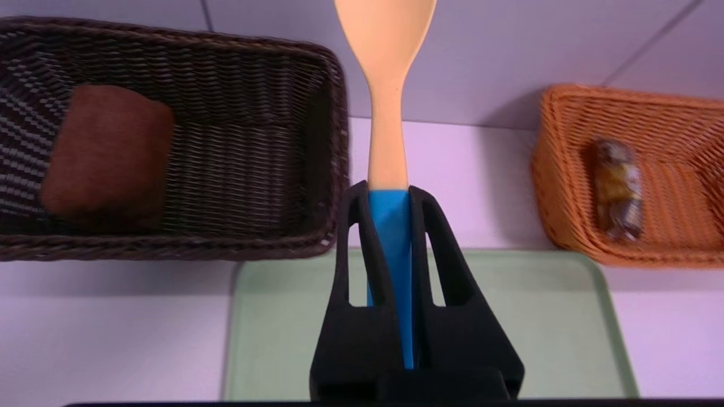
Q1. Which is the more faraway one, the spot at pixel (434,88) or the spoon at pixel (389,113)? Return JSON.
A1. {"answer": "spot at pixel (434,88)"}

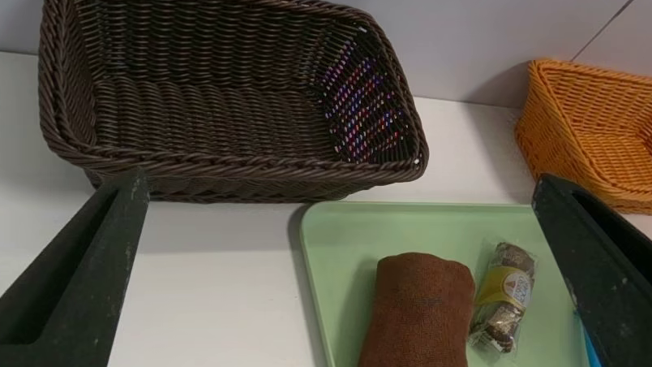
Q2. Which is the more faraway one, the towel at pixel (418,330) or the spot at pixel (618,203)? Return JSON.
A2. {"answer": "spot at pixel (618,203)"}

